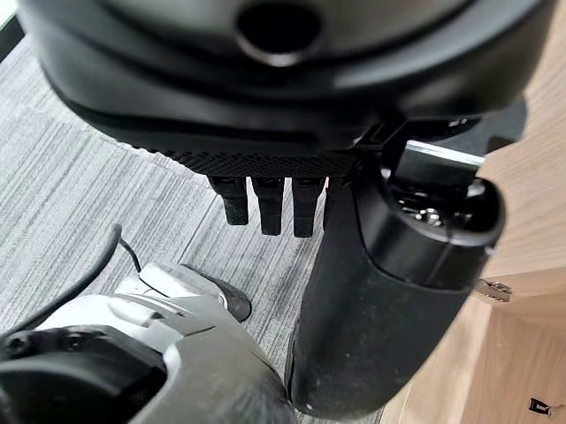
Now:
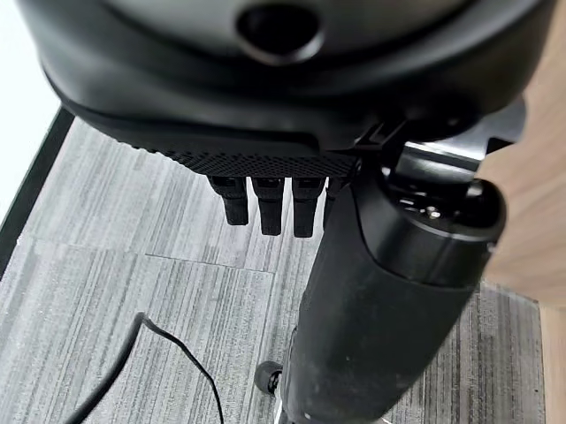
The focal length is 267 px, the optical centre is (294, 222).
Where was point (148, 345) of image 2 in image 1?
[78, 217]
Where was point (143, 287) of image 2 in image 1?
[88, 165]
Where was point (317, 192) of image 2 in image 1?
on the gripper
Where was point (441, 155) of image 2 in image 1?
moved
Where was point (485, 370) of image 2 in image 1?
hidden
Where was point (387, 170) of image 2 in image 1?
on the gripper
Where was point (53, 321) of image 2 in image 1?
out of view
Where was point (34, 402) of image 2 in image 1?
out of view
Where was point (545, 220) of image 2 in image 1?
hidden
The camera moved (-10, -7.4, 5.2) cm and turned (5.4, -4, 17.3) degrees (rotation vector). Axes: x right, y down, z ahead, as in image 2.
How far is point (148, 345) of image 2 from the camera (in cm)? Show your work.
Match in image 1: (78, 217)
Lens distortion: small
Corrected for the turn = (78, 217) rotated by (-5.4, 4, -17.3) degrees = (116, 301)
Parallax in y = 301 - 345 = -44 px
Pixels from centre = 301 - 222 = 79 px
Depth = (focal length × move down - pixels from centre × move ahead) / parallax = (267 × (-7.4) - 79 × 5.2) / (-44) = (-1975.8 - 410.8) / (-44) = -2386.6 / (-44) = 54.2 cm
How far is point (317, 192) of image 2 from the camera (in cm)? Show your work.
Match in image 1: it moves with the camera, so can't triangulate
Estimated depth ≈ 13.7 cm
